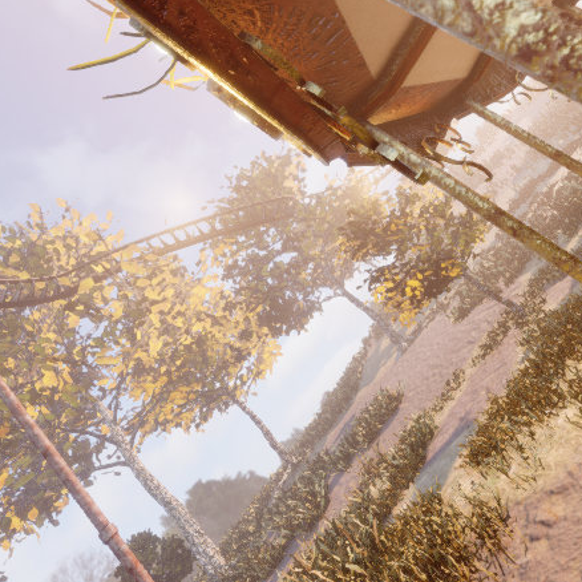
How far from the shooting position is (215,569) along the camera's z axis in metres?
29.3

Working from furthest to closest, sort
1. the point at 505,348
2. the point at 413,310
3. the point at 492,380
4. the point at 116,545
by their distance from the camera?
the point at 413,310 > the point at 505,348 > the point at 492,380 > the point at 116,545

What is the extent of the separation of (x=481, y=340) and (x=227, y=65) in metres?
17.5

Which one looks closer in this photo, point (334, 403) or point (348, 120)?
point (348, 120)

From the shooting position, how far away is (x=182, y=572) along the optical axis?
3000 centimetres

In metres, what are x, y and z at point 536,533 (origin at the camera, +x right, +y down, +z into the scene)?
(3.23, 3.16, 5.66)

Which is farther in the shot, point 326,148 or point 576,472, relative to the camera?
point 576,472

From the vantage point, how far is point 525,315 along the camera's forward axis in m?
14.2

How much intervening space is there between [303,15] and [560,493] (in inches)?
268

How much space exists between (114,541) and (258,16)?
6.26 meters

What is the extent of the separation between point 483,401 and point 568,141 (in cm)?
2592

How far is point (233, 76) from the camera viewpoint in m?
1.42

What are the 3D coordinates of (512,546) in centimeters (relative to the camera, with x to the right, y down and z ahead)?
(301, 344, 586)

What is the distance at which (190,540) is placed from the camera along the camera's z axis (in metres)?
30.2

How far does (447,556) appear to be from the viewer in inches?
241

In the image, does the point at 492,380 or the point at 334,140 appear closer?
the point at 334,140

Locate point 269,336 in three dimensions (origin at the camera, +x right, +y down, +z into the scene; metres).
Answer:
(-2.05, 4.34, 42.35)

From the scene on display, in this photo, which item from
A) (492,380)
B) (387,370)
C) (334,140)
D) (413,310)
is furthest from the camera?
(387,370)

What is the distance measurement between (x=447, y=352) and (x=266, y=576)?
45.1ft

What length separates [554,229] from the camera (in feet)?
59.2

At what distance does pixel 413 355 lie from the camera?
27715mm

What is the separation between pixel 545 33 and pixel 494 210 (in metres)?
1.92

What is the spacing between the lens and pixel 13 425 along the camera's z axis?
98.9 feet
